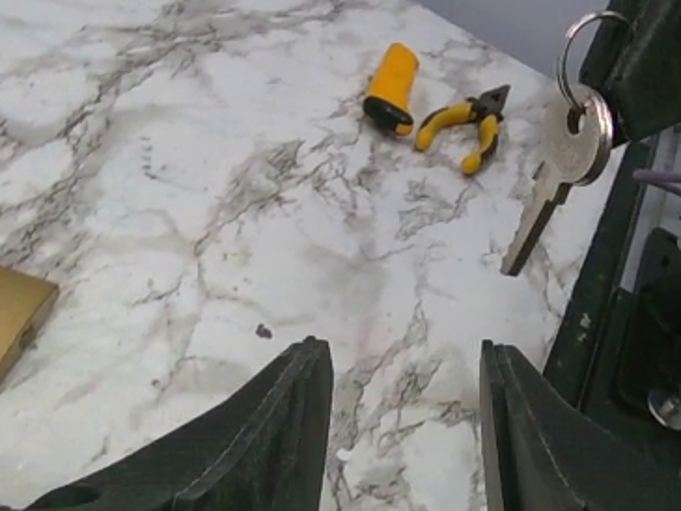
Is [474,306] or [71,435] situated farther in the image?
[474,306]

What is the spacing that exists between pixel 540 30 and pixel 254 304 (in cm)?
46.8

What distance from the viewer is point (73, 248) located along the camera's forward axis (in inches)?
14.92

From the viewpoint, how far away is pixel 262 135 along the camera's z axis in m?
0.49

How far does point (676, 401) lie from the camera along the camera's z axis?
0.41m

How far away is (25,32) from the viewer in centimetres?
49.4

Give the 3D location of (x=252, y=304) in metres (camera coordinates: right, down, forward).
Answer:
(-0.044, 0.026, 0.387)

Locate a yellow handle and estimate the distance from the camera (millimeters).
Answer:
(390, 88), 546 millimeters

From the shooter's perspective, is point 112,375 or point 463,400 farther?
point 463,400

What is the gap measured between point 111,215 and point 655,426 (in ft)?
1.06

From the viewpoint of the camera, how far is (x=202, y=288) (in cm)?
38.5

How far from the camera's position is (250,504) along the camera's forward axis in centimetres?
8.8

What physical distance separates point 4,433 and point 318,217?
210mm

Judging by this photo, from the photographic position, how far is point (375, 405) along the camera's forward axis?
362 millimetres

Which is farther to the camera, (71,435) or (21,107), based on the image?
(21,107)

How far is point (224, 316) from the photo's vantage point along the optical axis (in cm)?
37.5

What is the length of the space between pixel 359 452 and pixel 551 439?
262 mm

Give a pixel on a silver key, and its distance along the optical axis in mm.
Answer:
[560,174], 146 mm

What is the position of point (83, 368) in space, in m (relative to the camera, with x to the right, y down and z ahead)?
(-0.111, 0.049, 0.333)
